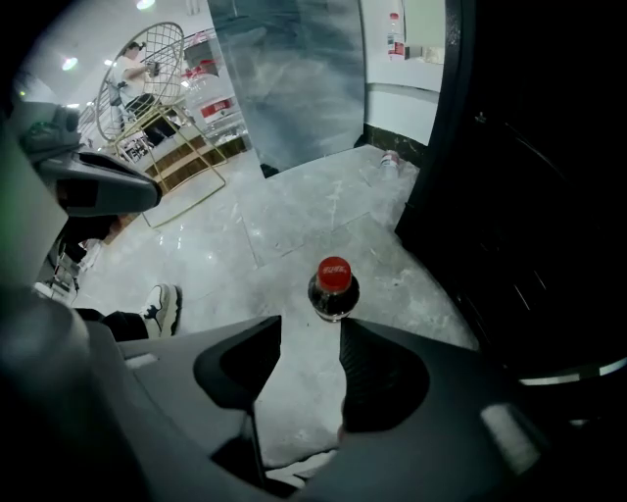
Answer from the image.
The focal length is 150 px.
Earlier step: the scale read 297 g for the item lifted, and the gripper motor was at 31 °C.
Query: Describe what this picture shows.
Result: A dark gripper points down at a bottle with a red cap on a pale floor, with a wire-framed chair, a person and other bottles in the background.
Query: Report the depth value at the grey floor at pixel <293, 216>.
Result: approx. 16.0 inches
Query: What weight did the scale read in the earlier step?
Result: 297 g
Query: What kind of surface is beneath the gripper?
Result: It is a pale grey, shiny floor that looks like tile or stone.
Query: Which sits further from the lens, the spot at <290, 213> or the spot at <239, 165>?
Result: the spot at <239, 165>
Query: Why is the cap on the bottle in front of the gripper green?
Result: The cap on that bottle is red, not green.
